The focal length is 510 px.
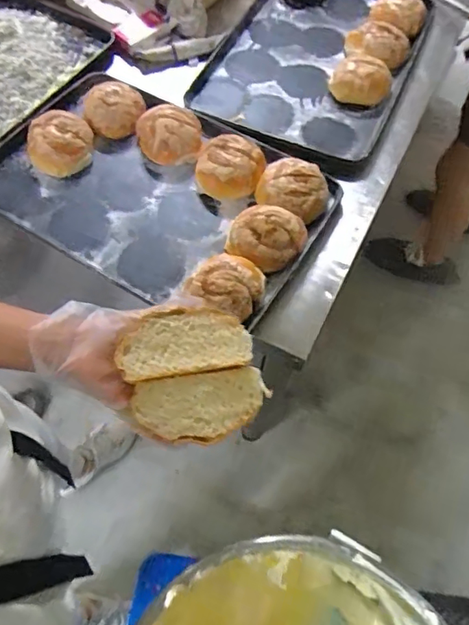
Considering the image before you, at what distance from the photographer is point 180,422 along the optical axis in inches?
18.75

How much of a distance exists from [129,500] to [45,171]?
88.6 cm

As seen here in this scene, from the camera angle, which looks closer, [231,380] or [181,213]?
[231,380]

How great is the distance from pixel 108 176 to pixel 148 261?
20.1 cm

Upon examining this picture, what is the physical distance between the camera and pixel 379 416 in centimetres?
146.2

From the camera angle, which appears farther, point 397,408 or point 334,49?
point 397,408

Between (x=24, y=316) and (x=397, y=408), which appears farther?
(x=397, y=408)

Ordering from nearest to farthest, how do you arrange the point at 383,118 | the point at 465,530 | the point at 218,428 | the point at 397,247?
1. the point at 218,428
2. the point at 383,118
3. the point at 465,530
4. the point at 397,247

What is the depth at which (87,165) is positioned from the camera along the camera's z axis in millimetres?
935

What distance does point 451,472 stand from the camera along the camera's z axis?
1373mm

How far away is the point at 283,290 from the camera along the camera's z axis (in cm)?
80.5

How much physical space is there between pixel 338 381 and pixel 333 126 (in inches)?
30.51

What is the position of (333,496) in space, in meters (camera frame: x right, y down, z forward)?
(0.255, 0.478, 1.378)

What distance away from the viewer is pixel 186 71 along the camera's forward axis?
1076 millimetres

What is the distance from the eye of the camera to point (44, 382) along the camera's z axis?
4.727ft

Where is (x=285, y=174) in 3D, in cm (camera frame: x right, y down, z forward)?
(8.7, -23.6, 86.5)

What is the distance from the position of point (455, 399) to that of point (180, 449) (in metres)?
0.78

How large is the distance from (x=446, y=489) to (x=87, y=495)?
0.93m

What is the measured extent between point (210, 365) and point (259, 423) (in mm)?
998

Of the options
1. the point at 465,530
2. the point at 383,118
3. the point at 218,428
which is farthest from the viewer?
the point at 465,530

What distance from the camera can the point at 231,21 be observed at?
1.24m

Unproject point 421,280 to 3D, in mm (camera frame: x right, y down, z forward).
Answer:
(596, -104, 1652)

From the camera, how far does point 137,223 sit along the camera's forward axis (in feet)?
2.90
